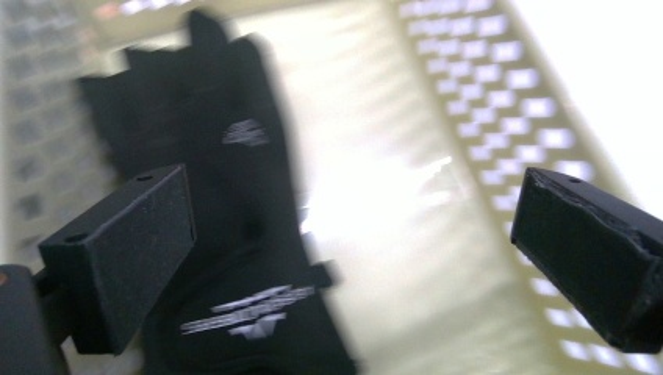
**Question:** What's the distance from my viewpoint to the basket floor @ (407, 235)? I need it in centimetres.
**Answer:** roughly 19.2 centimetres

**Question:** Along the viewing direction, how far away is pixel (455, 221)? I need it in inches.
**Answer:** roughly 7.8 inches

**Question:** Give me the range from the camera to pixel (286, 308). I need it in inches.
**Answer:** roughly 6.9 inches

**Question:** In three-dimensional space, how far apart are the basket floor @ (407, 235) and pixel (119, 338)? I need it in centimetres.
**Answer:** roughly 15.4 centimetres

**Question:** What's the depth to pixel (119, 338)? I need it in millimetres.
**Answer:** roughly 62 millimetres

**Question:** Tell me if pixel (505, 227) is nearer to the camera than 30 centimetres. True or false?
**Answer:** true

